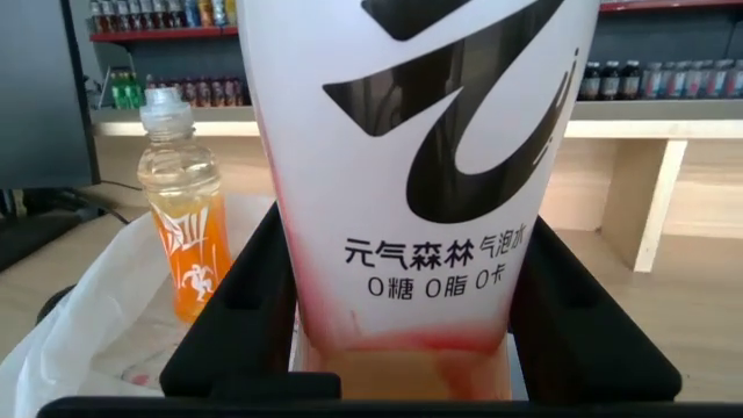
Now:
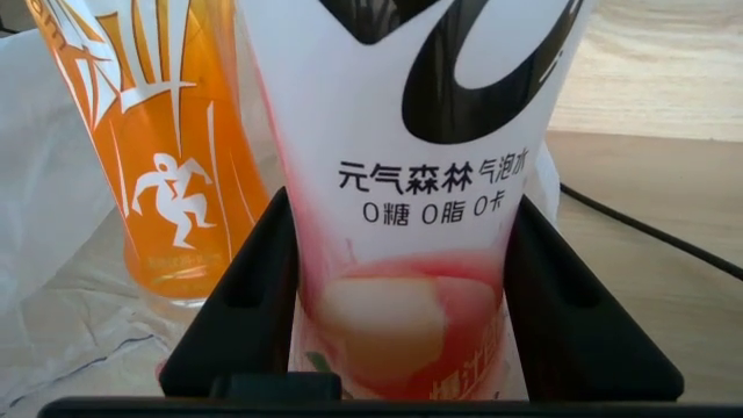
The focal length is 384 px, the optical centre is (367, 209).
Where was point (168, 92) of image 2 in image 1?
[199, 242]
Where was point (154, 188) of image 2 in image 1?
[191, 277]
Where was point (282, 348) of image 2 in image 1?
on the gripper
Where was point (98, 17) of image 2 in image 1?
[178, 223]
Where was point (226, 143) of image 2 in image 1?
[220, 257]
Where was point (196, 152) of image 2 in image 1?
[208, 263]
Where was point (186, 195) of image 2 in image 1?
[203, 279]
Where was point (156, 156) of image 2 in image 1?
[193, 265]
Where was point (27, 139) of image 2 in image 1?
[139, 258]
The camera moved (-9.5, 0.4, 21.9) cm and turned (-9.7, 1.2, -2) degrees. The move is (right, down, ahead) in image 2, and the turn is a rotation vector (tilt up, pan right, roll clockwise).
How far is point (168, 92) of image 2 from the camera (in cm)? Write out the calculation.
Match in image 1: (199, 242)
Lens distortion: small
Without the rotation = (199, 242) rotated by (9.7, -1.2, 2) degrees = (189, 171)
Parallax in y = 171 - 92 = 79 px
Pixels from centre = 171 - 209 = -38 px
Depth = (focal length · move down - pixels from centre · move ahead) / parallax = (384 · 0.4 - (-38) · 21.9) / 79 = (153.6 - (-832.2)) / 79 = 985.8 / 79 = 12.5 cm
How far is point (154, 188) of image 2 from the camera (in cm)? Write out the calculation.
Match in image 1: (191, 277)
Lens distortion: small
Without the rotation = (191, 277) rotated by (9.7, -1.2, 2) degrees = (183, 205)
Parallax in x = 183 - 154 = 29 px
Pixels from centre = 183 - 367 = -184 px
Depth = (focal length · move right - pixels from centre · move ahead) / parallax = (384 · (-9.5) - (-184) · 21.9) / 29 = (-3648 - (-4029.6)) / 29 = 381.6 / 29 = 13.2 cm
